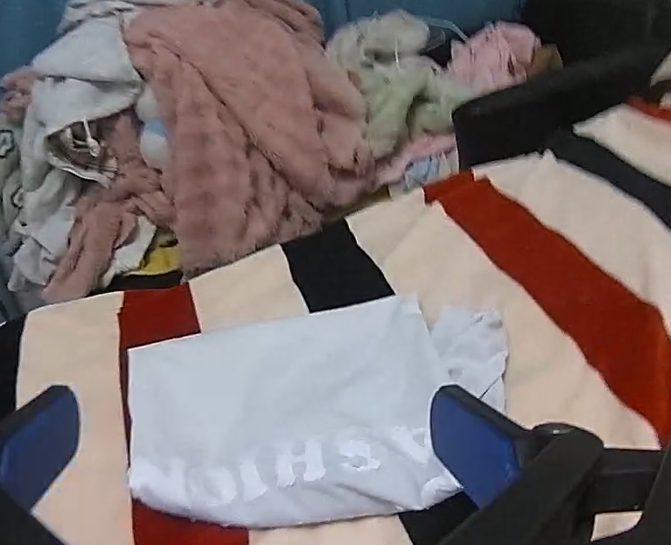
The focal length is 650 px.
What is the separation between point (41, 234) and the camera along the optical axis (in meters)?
1.264

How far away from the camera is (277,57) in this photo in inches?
48.75

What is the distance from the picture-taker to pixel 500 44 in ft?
4.948

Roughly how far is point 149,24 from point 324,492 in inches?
40.81

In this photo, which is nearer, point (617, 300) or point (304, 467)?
point (304, 467)

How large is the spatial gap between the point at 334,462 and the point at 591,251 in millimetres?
368

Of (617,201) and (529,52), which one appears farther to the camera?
(529,52)

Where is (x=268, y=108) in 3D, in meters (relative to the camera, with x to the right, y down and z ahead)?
(-0.124, -0.309, 1.192)

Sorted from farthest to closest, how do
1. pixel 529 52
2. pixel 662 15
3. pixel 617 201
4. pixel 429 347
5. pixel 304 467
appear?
pixel 529 52 > pixel 662 15 > pixel 617 201 > pixel 429 347 > pixel 304 467

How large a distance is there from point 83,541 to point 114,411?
0.158m

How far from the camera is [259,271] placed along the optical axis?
0.751m

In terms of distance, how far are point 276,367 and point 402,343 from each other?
11.2 cm

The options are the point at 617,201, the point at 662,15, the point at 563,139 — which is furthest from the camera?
the point at 662,15

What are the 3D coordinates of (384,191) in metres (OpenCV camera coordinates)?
(0.102, -0.166, 1.320)

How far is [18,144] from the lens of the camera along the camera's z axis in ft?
4.293

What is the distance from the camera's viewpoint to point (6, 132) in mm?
1325

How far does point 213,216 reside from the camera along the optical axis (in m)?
1.143

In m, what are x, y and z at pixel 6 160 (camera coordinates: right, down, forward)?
(-0.756, -0.256, 1.342)

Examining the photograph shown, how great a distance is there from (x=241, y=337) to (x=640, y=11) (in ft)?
4.453

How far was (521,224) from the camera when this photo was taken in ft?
2.385

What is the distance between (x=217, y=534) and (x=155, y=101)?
3.056 feet

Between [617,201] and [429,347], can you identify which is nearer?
[429,347]

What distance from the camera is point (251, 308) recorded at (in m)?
0.695
